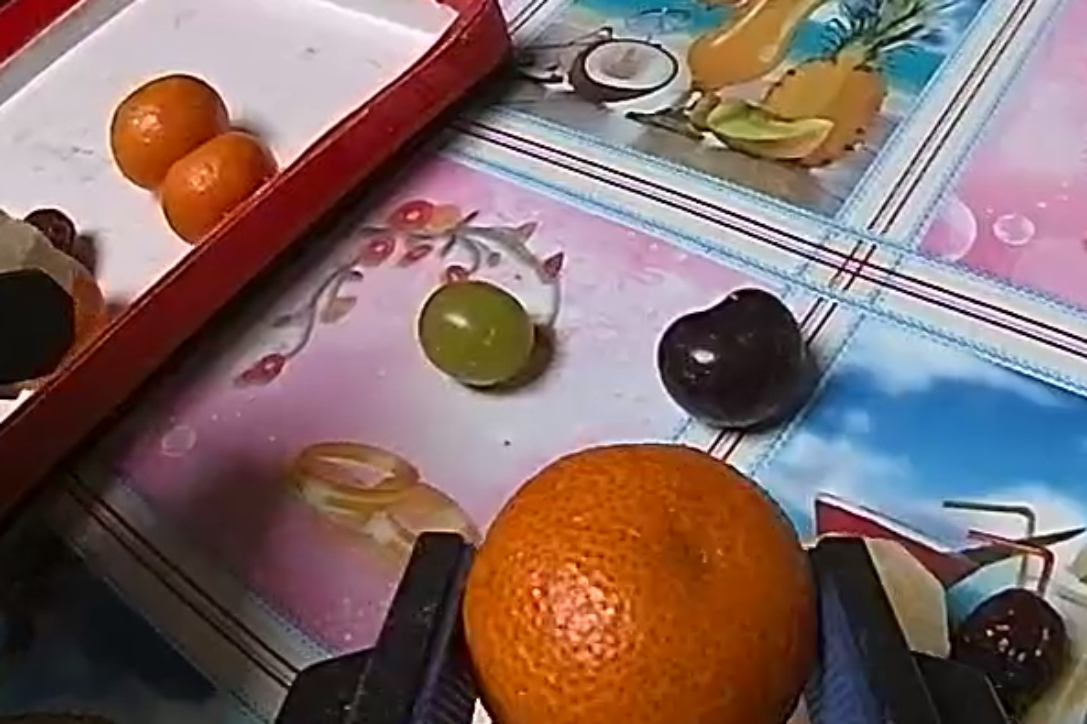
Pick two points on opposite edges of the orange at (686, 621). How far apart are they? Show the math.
Real size ≈ 3.3 cm
Endpoints: (464, 621), (814, 621)
Size in the image = 814 - 464 = 350 px
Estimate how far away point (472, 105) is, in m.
0.336
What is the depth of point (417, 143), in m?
0.327
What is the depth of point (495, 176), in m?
0.310
